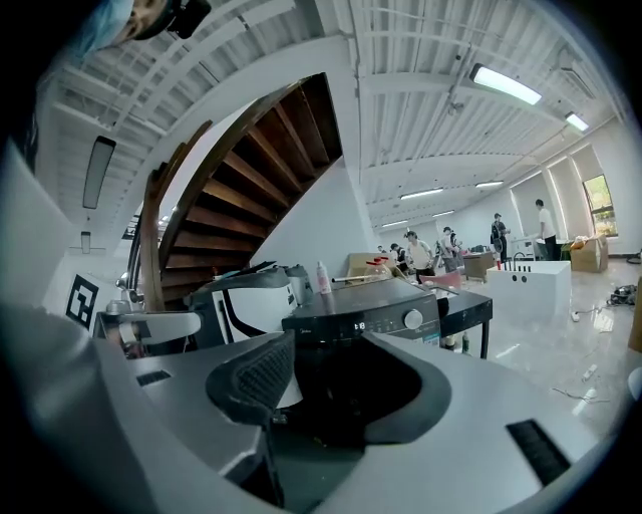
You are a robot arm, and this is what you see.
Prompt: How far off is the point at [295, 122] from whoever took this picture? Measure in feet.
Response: 3.9 feet

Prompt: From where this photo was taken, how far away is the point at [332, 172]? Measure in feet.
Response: 6.6 feet

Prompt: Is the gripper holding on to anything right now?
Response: No, its jaws are open and don't appear to be holding anything.

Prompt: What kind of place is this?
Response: A large, bright indoor workspace

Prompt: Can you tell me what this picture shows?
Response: A fisheye view past an open gripper shows a dark appliance with a round knob, a wooden staircase behind it, and several people standing around a bright white room.

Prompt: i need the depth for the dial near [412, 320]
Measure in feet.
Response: 1.5 feet

